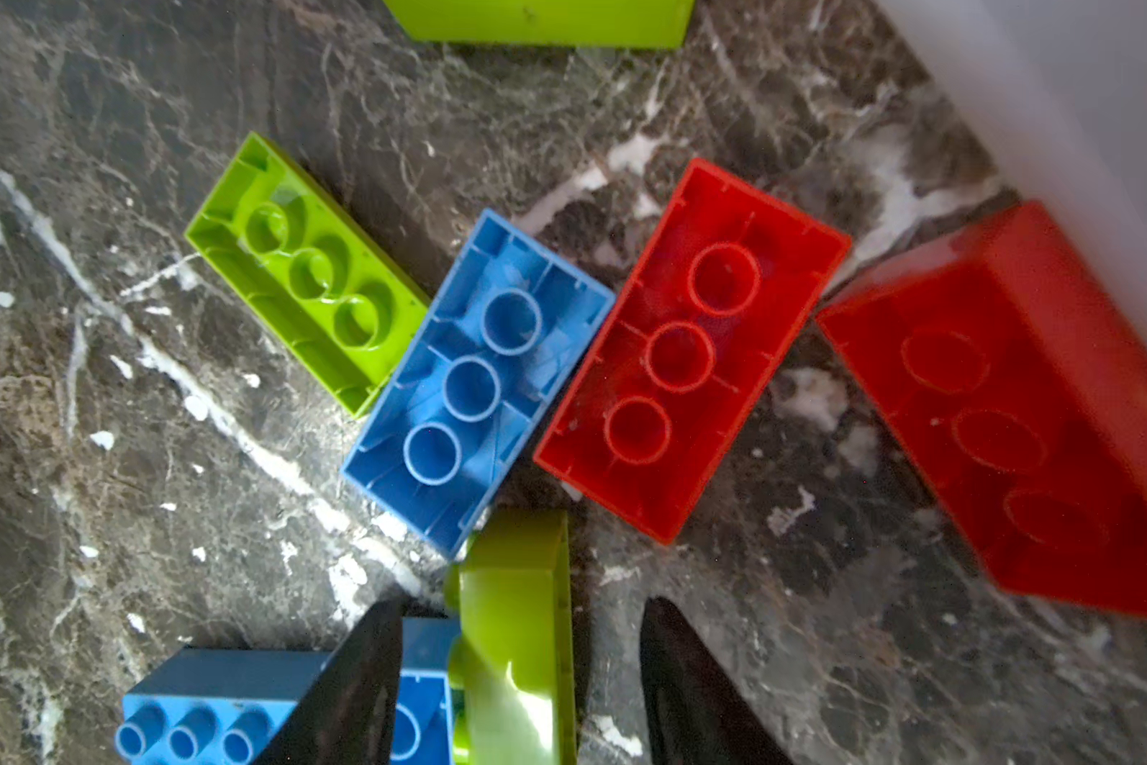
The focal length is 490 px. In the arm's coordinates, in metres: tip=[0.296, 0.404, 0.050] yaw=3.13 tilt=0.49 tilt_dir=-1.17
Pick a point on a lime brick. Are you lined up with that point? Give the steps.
Lime brick: at (516, 648)
Where the gripper would land: (512, 621)
Error right in the picture: about 0.001 m
Error up in the picture: about -0.006 m
Picture right, in the arm's axes = (cos(yaw), sin(yaw)) = (cos(3.13), sin(3.13)) = (-1.000, 0.012)
Picture up, in the arm's axes = (-sin(yaw), cos(yaw)) = (-0.012, -1.000)
Move = error right * picture right + error up * picture up = 0.001 * (-1.000, 0.012) + (-0.006) * (-0.012, -1.000) = (-0.001, 0.006) m
New position = tip + move = (0.296, 0.404) + (-0.001, 0.006) = (0.295, 0.410) m
Length of the move = sqrt((-0.001)^2 + 0.006^2) = 0.006 m
Lined up (within 0.02 m)? 0.006 < 0.02, so yes
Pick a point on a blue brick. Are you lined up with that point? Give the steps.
Blue brick: at (478, 381)
Where the gripper would land: (512, 621)
Error right in the picture: about -0.011 m
Error up in the picture: about 0.043 m
Picture right, in the arm's axes = (cos(yaw), sin(yaw)) = (cos(3.13), sin(3.13)) = (-1.000, 0.012)
Picture up, in the arm's axes = (-sin(yaw), cos(yaw)) = (-0.012, -1.000)
Move = error right * picture right + error up * picture up = -0.011 * (-1.000, 0.012) + 0.043 * (-0.012, -1.000) = (0.010, -0.043) m
New position = tip + move = (0.296, 0.404) + (0.010, -0.043) = (0.306, 0.361) m
Length of the move = sqrt(0.010^2 + (-0.043)^2) = 0.044 m
Lined up (within 0.02 m)? 0.044 >= 0.02, so no
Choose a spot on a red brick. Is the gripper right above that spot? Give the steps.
Red brick: at (692, 350)
Where the gripper would land: (512, 621)
Error right in the picture: about 0.035 m
Error up in the picture: about 0.049 m
Picture right, in the arm's axes = (cos(yaw), sin(yaw)) = (cos(3.13), sin(3.13)) = (-1.000, 0.012)
Picture up, in the arm's axes = (-sin(yaw), cos(yaw)) = (-0.012, -1.000)
Move = error right * picture right + error up * picture up = 0.035 * (-1.000, 0.012) + 0.049 * (-0.012, -1.000) = (-0.036, -0.049) m
New position = tip + move = (0.296, 0.404) + (-0.036, -0.049) = (0.260, 0.355) m
Length of the move = sqrt((-0.036)^2 + (-0.049)^2) = 0.061 m
Lined up (within 0.02 m)? 0.061 >= 0.02, so no
